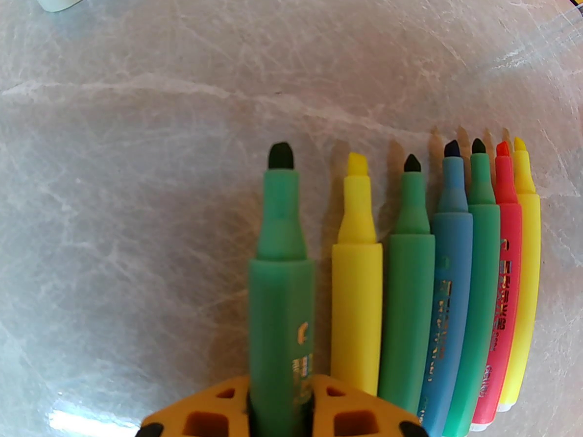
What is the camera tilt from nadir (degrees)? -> 13°.
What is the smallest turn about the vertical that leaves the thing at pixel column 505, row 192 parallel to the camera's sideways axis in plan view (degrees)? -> 89°.
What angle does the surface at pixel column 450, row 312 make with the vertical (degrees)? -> 72°.
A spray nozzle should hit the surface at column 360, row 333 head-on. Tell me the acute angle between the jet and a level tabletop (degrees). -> 77°.
